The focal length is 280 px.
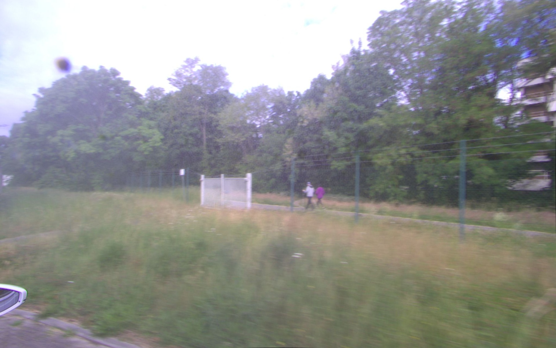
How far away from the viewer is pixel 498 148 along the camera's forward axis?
13726mm

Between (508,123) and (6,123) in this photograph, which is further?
(508,123)

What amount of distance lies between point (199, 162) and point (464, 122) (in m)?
41.0

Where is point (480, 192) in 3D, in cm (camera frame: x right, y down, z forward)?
(1248, 76, 1754)

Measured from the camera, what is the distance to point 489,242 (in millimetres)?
6401

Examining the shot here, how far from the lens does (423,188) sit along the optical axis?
22.4 m

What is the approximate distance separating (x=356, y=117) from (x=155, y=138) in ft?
67.7

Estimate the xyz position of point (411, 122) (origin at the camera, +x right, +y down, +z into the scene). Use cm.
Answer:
(742, -304, 1586)

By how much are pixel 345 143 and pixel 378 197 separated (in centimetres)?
627

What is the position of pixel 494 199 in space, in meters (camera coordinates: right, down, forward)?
(12.93, 1.14, 17.02)

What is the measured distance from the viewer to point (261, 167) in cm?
3108

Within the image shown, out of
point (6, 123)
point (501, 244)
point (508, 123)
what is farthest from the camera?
point (508, 123)

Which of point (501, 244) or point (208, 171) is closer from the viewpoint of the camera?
point (501, 244)

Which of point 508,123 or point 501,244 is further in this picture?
point 508,123

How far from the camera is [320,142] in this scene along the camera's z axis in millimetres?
24174

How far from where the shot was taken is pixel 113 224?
646 centimetres

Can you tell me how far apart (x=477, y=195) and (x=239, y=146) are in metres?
27.4

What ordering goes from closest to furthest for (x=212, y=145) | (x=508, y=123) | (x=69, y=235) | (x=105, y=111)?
(x=69, y=235)
(x=508, y=123)
(x=105, y=111)
(x=212, y=145)

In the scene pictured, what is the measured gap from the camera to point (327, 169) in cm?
2545

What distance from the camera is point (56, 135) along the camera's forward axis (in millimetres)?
29244

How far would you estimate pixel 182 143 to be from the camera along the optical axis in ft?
139

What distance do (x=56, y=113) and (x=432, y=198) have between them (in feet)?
111

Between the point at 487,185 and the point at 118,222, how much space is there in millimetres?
15921
